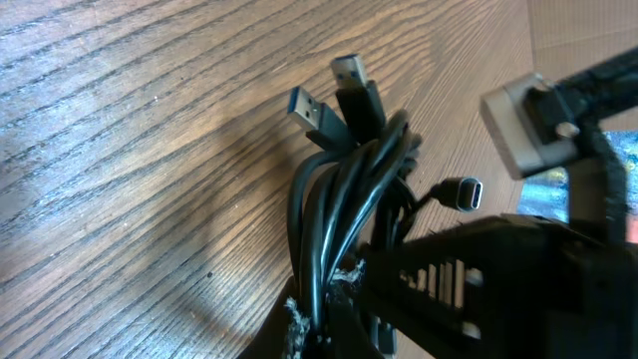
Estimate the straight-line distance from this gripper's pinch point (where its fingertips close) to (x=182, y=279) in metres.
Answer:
0.066

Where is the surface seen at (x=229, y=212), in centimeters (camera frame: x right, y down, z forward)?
(-4.1, 1.5, 14.8)

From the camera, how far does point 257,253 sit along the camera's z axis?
6.30 inches

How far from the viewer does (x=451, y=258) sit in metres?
0.140

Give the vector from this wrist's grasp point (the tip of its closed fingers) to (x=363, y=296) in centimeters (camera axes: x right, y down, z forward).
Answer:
(2.3, 2.4, 6.5)

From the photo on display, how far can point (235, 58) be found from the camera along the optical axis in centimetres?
14.9

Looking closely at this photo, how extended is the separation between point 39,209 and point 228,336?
0.300 feet

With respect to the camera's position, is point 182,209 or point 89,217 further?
point 182,209

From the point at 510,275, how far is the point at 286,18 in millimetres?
161

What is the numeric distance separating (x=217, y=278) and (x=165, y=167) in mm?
54

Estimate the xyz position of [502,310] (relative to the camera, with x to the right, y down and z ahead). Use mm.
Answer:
(71, 51, 125)

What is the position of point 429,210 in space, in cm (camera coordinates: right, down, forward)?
(10.4, 2.9, 30.9)

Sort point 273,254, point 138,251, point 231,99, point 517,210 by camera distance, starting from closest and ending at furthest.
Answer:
1. point 138,251
2. point 231,99
3. point 273,254
4. point 517,210

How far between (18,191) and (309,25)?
0.154 m

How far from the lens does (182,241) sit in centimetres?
13.2

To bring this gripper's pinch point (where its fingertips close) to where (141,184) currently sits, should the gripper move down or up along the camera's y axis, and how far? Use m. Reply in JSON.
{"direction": "up", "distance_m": 0.032}

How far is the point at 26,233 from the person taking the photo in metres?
0.096

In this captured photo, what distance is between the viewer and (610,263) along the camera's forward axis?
0.101 metres

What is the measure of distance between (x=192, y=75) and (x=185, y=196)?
0.050 metres

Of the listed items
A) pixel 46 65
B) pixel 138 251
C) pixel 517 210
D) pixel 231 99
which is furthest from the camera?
pixel 517 210

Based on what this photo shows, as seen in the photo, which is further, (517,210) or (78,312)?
(517,210)

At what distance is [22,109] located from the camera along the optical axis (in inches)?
3.73

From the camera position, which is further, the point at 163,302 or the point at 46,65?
the point at 163,302

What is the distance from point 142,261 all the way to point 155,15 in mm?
93

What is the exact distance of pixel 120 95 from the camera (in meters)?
0.114

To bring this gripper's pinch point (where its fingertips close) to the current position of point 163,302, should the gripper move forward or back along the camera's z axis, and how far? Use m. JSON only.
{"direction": "forward", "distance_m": 0.031}

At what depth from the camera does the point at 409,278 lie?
0.496 feet
